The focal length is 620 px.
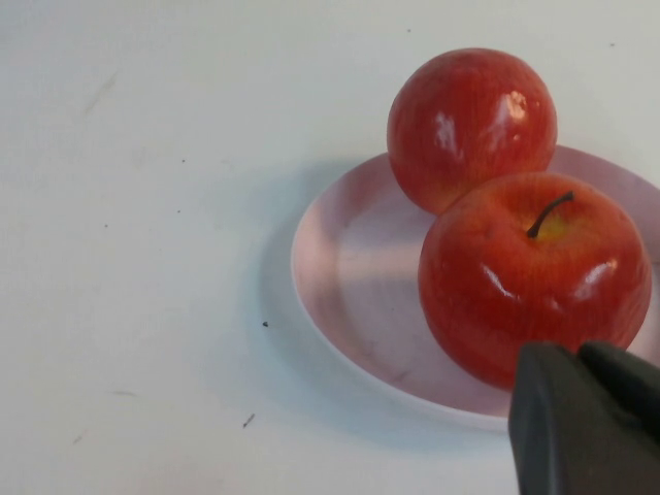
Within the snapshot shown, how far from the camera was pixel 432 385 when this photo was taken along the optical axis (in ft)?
0.84

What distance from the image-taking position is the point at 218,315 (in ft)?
0.97

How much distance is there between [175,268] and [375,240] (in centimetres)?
10.4

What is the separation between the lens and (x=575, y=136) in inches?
15.15

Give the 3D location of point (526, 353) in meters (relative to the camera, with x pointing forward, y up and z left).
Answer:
(0.108, -0.016, -0.034)

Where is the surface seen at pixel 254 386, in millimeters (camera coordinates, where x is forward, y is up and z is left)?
(266, -53, 31)

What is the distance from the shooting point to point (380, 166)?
1.136 feet

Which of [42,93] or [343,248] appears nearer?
[343,248]

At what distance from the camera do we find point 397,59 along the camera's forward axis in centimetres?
48.0

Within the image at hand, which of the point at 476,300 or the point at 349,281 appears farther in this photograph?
the point at 349,281

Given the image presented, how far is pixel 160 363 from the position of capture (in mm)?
278

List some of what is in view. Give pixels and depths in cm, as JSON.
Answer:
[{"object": "stem", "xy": [535, 229], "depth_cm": 21.4}, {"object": "pale pink plate", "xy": [340, 279], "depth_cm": 30.2}]

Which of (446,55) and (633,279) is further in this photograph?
(446,55)

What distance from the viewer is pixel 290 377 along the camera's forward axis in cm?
26.8

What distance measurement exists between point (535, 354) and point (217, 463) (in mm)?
168

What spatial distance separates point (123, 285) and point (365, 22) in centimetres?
33.4

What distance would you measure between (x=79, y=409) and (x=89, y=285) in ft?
0.25

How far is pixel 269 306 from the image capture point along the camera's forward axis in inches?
11.76
